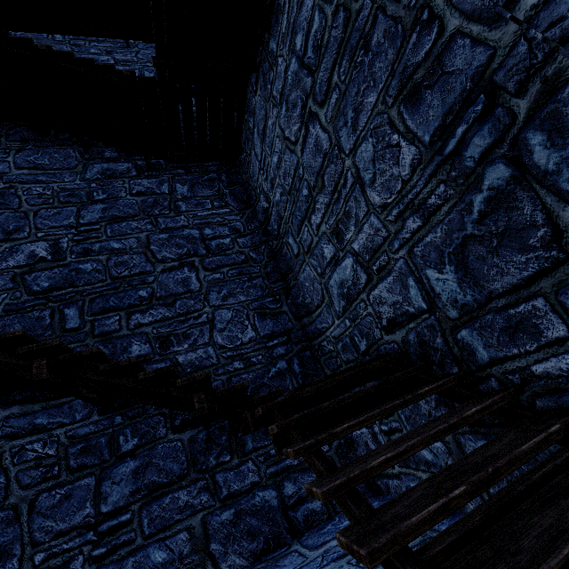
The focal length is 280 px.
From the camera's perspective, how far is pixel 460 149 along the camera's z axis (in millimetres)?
2158

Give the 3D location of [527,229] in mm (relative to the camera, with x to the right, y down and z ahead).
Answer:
(1601, -360, 1873)

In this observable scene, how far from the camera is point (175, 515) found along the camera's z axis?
3.88 meters

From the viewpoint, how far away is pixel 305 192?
4.55 metres

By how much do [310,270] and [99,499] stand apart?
175 inches

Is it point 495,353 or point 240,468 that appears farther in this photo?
point 240,468

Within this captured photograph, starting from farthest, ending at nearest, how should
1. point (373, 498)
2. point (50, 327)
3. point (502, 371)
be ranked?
point (50, 327) → point (373, 498) → point (502, 371)

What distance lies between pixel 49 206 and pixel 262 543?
23.6ft

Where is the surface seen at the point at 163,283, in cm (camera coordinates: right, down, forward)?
(-237, -3, 555)

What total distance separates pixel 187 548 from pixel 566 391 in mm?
4584

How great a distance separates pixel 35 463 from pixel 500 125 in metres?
6.26

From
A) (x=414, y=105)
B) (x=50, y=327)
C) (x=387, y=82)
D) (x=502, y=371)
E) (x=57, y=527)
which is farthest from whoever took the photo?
(x=50, y=327)

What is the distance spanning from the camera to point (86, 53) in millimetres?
8891

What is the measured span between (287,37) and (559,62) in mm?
3691

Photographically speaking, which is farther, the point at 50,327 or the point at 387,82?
the point at 50,327

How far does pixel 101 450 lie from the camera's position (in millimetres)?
4074

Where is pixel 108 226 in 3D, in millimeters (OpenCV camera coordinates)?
(-3686, -1216, 5941)

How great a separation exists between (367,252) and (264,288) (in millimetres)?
2921

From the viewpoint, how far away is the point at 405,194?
8.94ft

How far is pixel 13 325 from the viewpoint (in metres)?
4.65

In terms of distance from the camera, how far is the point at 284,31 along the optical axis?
162 inches

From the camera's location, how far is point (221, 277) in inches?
231

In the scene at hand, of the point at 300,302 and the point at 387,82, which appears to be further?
the point at 300,302
